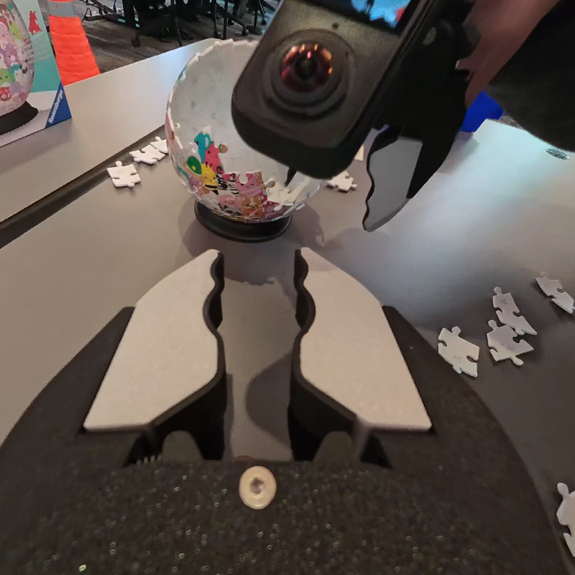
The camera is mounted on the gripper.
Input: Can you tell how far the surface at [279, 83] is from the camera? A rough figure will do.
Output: I'd estimate 0.09 meters.
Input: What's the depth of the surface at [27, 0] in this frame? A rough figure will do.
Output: Its depth is about 0.24 meters.
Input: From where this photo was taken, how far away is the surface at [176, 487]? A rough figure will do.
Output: Around 0.05 meters.
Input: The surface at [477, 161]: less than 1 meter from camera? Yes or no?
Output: yes
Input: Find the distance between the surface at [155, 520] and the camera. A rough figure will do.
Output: I'd say 0.05 meters.
